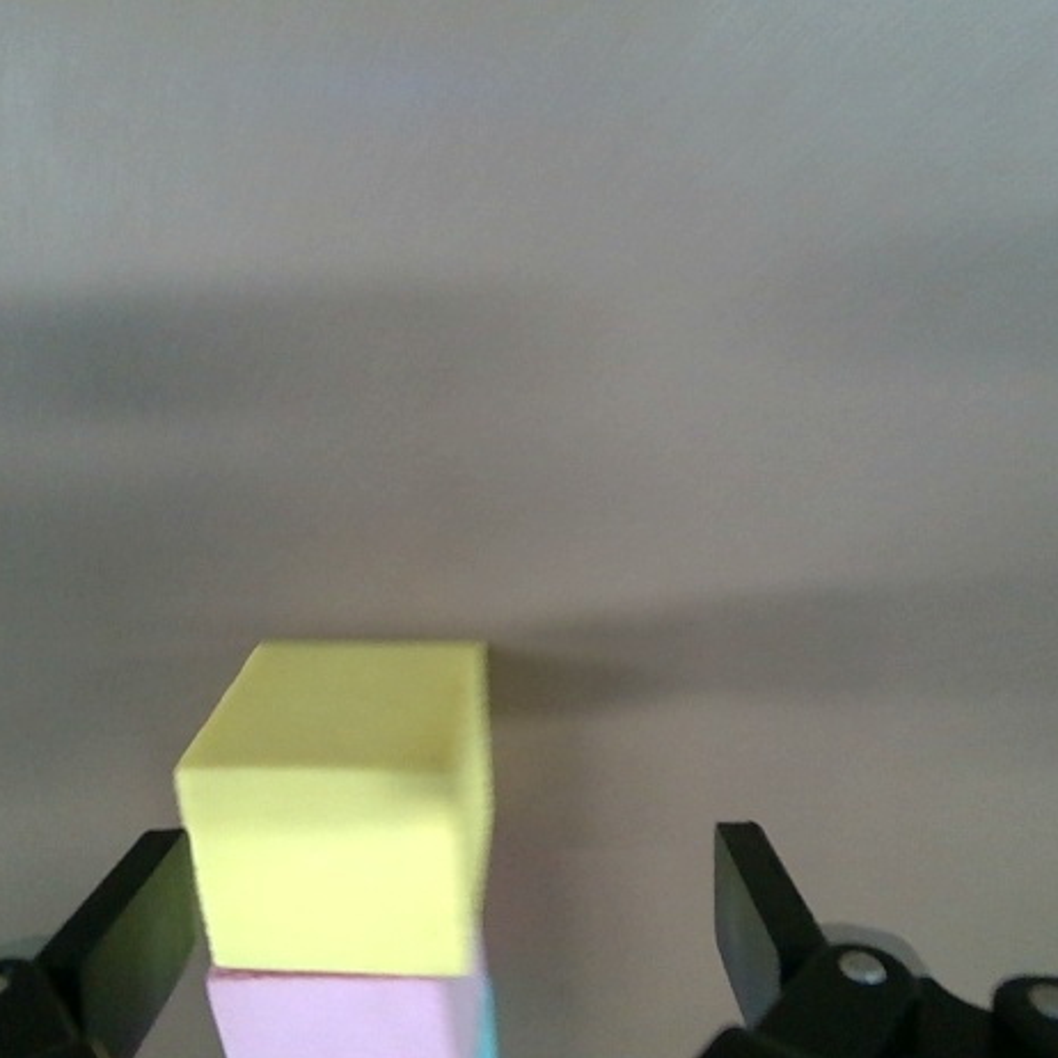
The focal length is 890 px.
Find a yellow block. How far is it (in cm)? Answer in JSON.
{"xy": [335, 775], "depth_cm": 18.6}
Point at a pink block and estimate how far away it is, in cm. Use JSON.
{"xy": [273, 1015], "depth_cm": 20.7}
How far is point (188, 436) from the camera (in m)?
0.232
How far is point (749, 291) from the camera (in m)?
0.212
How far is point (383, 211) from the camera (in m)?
0.210
